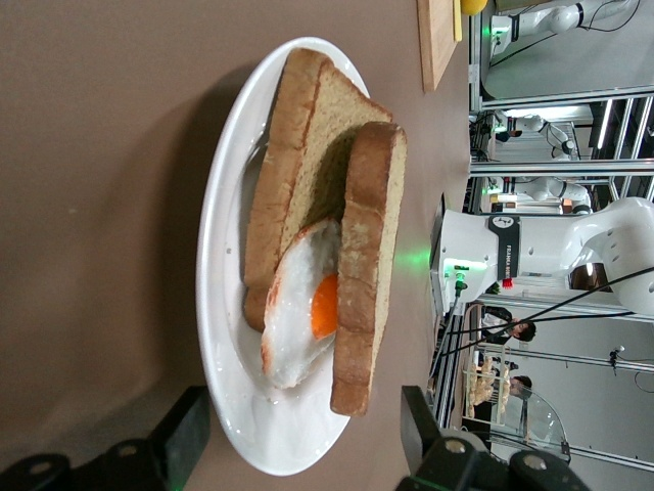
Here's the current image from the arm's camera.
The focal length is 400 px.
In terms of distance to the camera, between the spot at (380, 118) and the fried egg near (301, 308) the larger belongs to the spot at (380, 118).
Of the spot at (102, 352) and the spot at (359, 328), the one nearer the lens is the spot at (102, 352).
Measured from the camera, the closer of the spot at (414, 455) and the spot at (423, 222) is the spot at (414, 455).
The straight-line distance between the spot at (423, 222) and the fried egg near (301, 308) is 506 millimeters.
